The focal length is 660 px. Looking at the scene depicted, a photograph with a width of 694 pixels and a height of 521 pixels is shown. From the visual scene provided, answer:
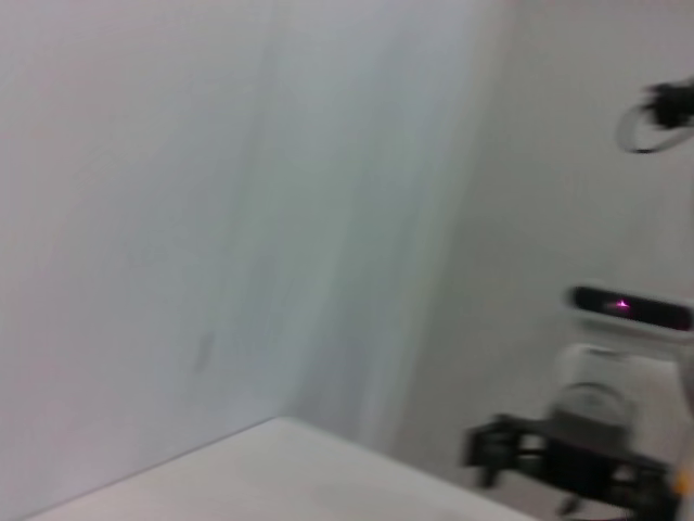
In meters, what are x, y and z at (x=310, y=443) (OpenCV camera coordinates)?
(-0.044, 0.270, 0.994)

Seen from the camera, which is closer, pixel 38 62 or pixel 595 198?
pixel 38 62

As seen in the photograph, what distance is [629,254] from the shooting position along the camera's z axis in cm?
161.5

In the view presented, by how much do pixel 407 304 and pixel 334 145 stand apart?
74.4 cm

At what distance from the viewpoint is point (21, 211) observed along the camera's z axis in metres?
0.458

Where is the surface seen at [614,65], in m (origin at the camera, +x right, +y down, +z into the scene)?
(0.680, -0.492, 1.654)

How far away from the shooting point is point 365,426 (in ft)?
4.992

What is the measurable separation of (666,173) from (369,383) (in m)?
0.876

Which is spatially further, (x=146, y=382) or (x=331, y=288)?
(x=331, y=288)

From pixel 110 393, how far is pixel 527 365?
1269 millimetres

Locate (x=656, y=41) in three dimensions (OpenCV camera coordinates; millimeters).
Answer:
(773, -543, 1629)

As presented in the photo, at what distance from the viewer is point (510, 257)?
5.580 feet

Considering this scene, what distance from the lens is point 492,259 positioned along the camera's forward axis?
171.4cm

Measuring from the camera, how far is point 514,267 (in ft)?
5.559

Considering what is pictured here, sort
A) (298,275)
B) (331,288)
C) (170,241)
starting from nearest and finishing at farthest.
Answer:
1. (170,241)
2. (298,275)
3. (331,288)

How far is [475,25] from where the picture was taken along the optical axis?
1611 millimetres

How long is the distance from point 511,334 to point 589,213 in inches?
14.11

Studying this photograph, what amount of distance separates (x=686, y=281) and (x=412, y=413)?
741mm

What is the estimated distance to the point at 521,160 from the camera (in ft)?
5.615

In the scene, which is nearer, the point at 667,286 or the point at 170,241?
the point at 170,241

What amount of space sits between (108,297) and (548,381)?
4.343 feet

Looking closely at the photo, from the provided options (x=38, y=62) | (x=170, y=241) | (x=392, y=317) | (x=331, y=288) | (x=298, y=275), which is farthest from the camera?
(x=392, y=317)

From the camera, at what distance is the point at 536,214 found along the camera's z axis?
5.539 feet
